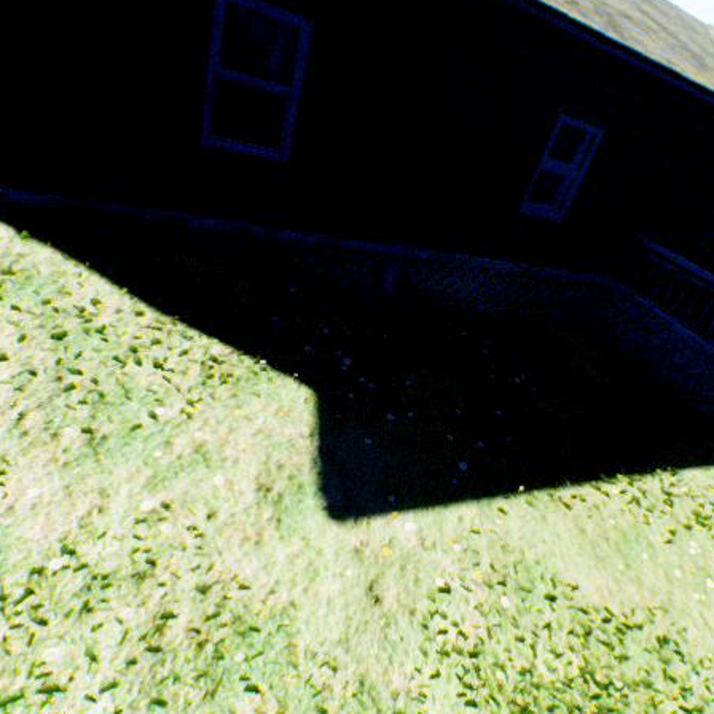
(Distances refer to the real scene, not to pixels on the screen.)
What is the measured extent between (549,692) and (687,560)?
269cm

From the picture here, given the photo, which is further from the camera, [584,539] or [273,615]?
[584,539]

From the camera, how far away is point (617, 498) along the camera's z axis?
5.69 metres

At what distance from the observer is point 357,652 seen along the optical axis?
362 centimetres

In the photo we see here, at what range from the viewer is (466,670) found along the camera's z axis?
3606 millimetres

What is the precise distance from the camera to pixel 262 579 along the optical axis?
389 centimetres

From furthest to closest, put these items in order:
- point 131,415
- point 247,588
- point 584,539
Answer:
point 584,539
point 131,415
point 247,588

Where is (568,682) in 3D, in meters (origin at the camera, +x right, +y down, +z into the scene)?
(1.61, 2.47, 3.68)

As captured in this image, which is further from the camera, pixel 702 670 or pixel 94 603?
pixel 702 670

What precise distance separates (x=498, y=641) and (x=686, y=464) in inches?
180

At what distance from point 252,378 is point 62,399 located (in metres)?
1.65

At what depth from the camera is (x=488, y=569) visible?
4435 millimetres

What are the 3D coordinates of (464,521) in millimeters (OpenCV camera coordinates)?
(1055, 1596, 4808)

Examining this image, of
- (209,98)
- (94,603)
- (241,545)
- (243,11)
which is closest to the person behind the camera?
(94,603)

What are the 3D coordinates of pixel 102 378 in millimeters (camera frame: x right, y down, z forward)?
(-2270, 204, 4957)

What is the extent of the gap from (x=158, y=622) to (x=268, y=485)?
1333 millimetres

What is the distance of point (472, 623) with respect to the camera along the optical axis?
13.1 ft

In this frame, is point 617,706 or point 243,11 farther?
point 243,11

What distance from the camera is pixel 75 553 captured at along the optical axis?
3.68 metres

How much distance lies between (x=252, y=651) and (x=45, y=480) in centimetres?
199

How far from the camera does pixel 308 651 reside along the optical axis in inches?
138

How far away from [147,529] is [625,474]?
5.38 metres

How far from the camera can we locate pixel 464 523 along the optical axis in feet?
15.7
